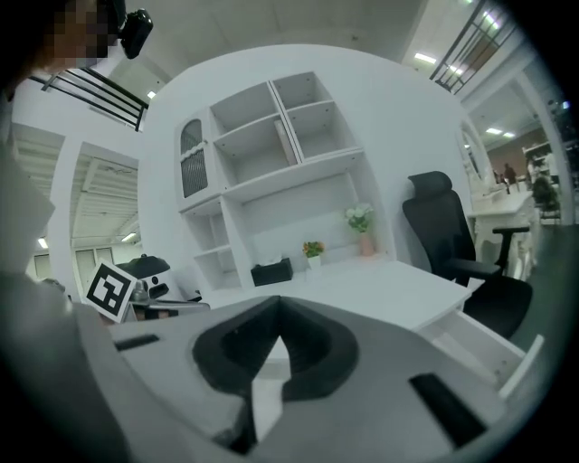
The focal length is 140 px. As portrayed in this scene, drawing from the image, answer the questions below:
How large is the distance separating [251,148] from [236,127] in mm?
287

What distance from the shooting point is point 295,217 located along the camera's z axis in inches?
32.32

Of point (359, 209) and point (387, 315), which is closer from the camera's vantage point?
point (387, 315)

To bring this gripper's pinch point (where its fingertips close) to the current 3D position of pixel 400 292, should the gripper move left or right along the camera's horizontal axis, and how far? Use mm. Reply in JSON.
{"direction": "right", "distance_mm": 340}

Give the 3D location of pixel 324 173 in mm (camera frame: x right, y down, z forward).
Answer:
(234, -326, 700)

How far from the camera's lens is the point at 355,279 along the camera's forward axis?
476 millimetres

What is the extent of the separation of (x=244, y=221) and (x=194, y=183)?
35.7 cm

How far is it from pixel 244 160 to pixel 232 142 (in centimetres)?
17.3

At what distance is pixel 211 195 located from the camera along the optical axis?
61.6cm

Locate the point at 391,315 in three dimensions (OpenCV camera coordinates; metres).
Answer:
(0.250, 0.190, 0.234)

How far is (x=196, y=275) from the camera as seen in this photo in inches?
26.52

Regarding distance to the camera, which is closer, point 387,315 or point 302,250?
point 387,315

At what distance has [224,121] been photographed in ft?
2.56

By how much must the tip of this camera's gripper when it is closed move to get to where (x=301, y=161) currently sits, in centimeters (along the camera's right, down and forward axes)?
(9.4, -36.4, 44.9)

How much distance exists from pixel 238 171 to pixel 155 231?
40.50 inches

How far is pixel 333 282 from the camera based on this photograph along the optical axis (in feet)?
1.69

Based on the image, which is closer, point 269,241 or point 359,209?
point 359,209

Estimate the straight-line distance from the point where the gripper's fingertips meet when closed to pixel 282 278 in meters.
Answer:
0.62

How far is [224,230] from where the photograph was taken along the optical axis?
882 millimetres

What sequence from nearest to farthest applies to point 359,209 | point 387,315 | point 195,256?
point 387,315
point 359,209
point 195,256

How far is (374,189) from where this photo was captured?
0.53 m

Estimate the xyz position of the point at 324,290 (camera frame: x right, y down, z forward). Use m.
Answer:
(0.158, 0.218, 0.473)

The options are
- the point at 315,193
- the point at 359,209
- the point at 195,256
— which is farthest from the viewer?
the point at 315,193

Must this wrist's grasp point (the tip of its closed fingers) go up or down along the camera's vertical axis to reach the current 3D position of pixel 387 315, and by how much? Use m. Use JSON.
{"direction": "down", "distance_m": 0.139}

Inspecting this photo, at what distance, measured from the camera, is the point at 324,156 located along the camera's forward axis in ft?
1.76

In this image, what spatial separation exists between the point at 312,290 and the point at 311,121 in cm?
88.0

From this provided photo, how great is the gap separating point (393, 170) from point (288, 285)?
94.7 cm
